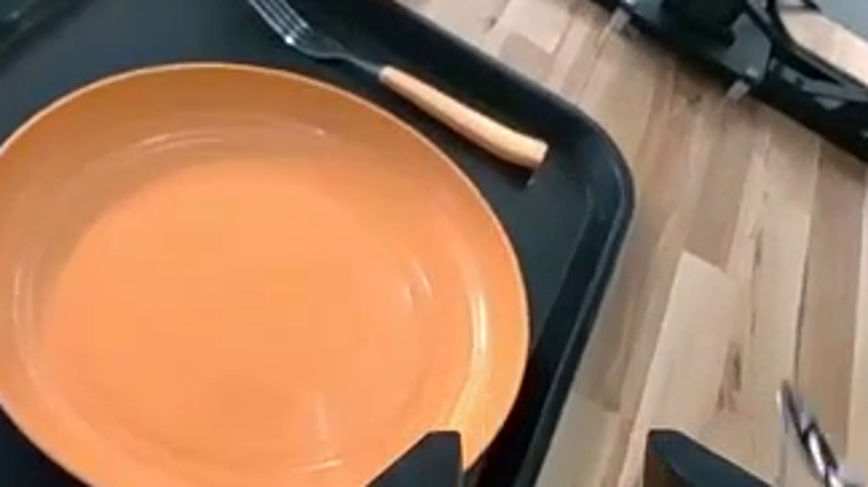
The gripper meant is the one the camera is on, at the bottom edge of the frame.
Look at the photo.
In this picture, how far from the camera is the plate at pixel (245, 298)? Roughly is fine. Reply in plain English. About 41 cm.
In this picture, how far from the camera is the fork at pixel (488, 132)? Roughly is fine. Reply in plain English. About 53 cm.
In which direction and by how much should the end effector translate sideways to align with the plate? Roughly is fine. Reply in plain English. Estimate: 12 cm left.
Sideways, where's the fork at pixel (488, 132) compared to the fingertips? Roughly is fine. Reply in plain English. It comes to 1 cm left.
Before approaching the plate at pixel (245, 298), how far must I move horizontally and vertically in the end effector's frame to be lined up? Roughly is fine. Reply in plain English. The gripper should go 12 cm left and 7 cm down.
